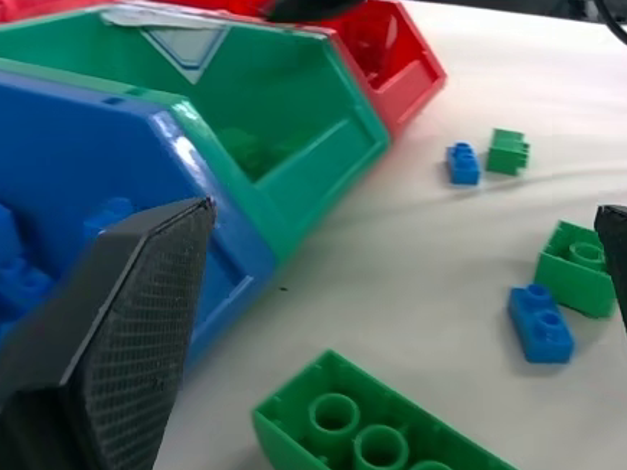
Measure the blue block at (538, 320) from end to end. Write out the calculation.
Actual size ≈ 3.0 cm
Edge pixels: (526, 287), (555, 362)
Size in the image = √((555 - 526)² + (362 - 287)²) = 80 px
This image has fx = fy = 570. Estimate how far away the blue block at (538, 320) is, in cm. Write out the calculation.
Distance = focal length · actual size / size in the image = 570 · 3.0 / 80 = 21.4 cm
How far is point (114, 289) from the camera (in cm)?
6.6
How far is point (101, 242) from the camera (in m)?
0.076
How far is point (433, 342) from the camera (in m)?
0.213
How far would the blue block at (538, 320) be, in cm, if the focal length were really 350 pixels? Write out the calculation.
Distance = focal length · actual size / size in the image = 350 · 3.0 / 80 = 13.1 cm
